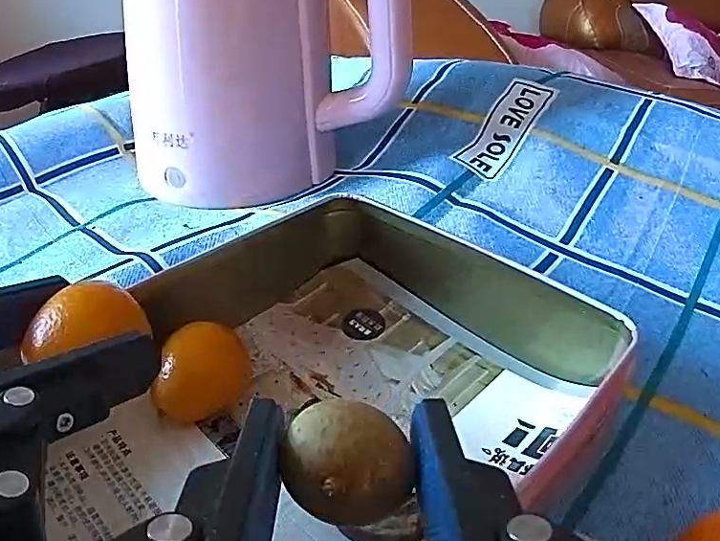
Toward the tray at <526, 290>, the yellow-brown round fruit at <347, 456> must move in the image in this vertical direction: up.
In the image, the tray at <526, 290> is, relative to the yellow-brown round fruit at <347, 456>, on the right.
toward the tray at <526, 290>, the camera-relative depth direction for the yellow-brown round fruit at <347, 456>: farther
